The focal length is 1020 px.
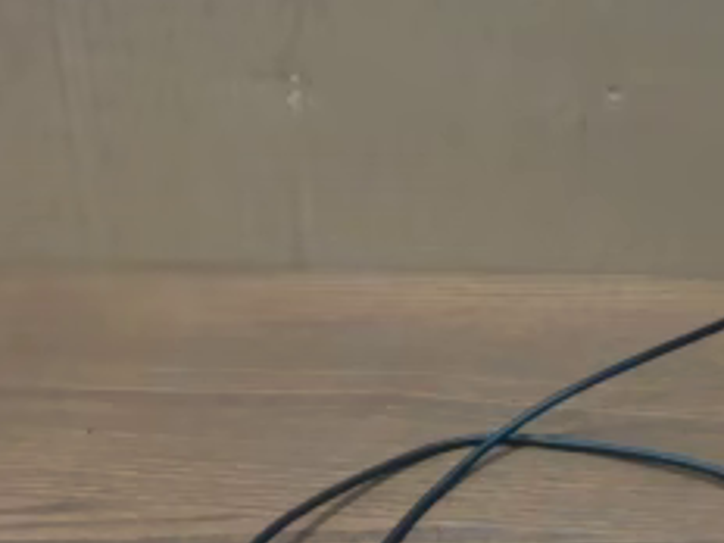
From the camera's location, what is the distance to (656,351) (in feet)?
1.74

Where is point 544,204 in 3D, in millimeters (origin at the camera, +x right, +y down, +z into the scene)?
(113, -41, 616)

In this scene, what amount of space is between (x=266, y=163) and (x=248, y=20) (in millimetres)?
89

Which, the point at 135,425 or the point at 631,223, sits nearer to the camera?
the point at 135,425

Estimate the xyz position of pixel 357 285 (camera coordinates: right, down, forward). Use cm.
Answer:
(-0.2, 0.9, 63.6)

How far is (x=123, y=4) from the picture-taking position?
62.9 cm

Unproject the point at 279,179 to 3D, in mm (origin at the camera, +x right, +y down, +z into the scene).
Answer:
(-51, -58, 649)

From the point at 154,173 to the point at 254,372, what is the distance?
0.615ft

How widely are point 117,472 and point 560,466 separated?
201mm

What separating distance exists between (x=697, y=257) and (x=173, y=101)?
33.9 cm

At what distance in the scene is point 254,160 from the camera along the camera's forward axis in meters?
0.65

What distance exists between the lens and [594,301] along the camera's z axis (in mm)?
593

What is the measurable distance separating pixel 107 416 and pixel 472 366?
0.615 ft

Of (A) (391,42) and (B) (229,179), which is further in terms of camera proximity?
(B) (229,179)

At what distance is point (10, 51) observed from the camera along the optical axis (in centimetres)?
65.7

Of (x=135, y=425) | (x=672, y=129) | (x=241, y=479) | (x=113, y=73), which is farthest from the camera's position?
(x=113, y=73)

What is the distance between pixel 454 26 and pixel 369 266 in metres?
0.16

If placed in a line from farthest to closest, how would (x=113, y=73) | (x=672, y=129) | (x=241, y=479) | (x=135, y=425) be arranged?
(x=113, y=73) > (x=672, y=129) > (x=135, y=425) > (x=241, y=479)

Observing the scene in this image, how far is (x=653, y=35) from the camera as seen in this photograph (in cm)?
56.6

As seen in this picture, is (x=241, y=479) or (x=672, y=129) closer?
(x=241, y=479)

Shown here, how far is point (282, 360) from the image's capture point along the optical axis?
555 mm

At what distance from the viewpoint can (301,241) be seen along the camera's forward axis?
0.66 metres

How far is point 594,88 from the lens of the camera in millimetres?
585
